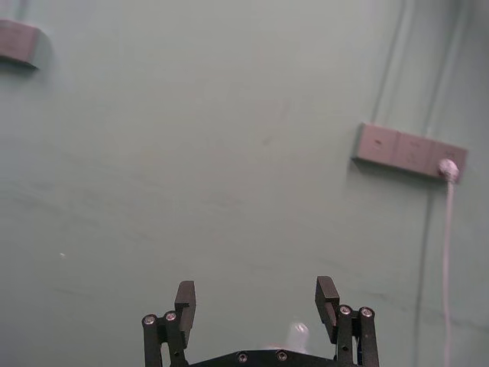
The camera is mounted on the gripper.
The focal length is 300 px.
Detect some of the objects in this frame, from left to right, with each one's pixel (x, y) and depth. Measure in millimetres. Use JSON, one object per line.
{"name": "pink wall power outlet", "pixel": [18, 41], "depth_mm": 701}
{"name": "pink wall power outlet", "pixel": [377, 144], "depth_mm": 702}
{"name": "white power cord", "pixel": [448, 168], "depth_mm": 682}
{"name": "white plug", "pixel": [448, 168], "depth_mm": 682}

